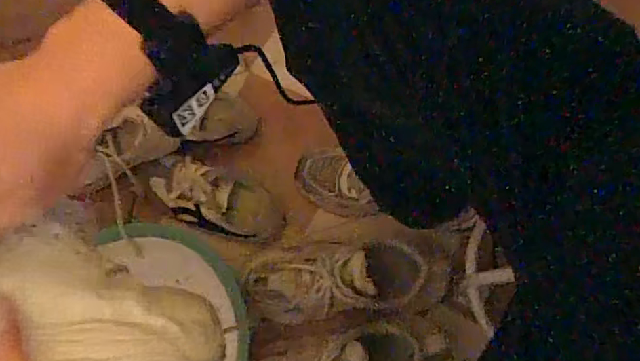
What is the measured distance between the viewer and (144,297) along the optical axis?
344mm

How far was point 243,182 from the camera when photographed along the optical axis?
793mm

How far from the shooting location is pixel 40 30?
89.7cm

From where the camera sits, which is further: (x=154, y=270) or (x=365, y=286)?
(x=154, y=270)

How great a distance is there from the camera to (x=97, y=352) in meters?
0.310

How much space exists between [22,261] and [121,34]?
0.484 ft

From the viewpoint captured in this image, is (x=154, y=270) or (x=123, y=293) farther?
(x=154, y=270)

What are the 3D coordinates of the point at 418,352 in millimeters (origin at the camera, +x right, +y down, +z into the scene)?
(124, 216, 667)

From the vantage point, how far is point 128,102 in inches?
12.02

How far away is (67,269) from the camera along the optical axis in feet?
1.077

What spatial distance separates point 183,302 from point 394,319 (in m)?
0.395

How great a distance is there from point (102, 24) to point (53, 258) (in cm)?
14.6

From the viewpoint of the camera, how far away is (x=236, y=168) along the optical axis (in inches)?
31.11

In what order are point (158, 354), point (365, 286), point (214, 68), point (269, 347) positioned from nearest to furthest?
point (158, 354)
point (214, 68)
point (365, 286)
point (269, 347)

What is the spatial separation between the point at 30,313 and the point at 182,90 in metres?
0.160

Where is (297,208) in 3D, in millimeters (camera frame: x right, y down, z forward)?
(-34, 43, 811)

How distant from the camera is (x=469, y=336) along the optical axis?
67.3 centimetres

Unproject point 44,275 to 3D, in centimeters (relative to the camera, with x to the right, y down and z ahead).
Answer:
(-16.6, 5.7, 32.0)

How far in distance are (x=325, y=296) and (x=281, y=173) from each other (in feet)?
0.699

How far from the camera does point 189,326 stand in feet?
1.131

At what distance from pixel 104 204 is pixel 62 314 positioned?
0.464m

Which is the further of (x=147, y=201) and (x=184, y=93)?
(x=147, y=201)

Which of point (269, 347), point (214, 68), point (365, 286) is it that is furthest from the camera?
point (269, 347)
